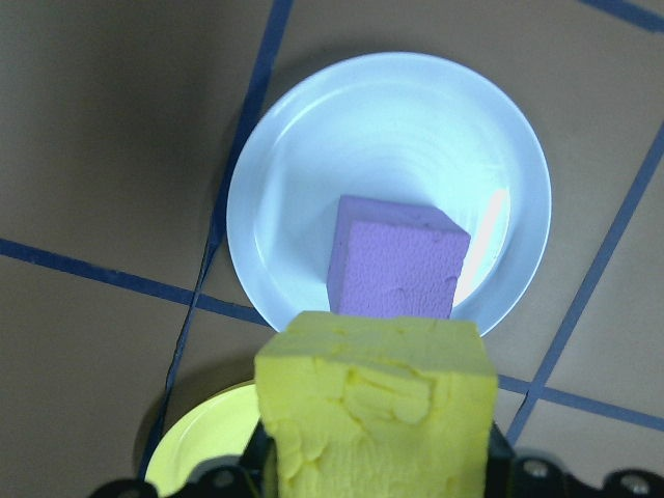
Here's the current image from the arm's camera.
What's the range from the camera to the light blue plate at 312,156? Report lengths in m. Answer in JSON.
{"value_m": 0.273}
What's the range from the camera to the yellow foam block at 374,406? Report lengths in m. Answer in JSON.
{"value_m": 0.117}
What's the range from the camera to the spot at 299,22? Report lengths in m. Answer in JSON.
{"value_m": 0.258}
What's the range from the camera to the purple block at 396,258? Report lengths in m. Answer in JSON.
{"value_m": 0.231}
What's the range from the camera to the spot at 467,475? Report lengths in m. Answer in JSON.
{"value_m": 0.117}
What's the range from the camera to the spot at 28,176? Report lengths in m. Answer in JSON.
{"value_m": 0.272}
